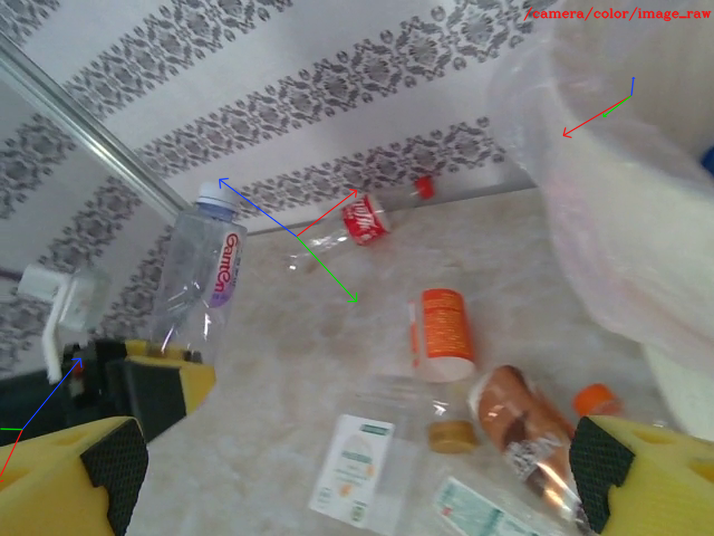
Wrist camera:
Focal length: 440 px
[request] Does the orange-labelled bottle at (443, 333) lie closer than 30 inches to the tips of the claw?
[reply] yep
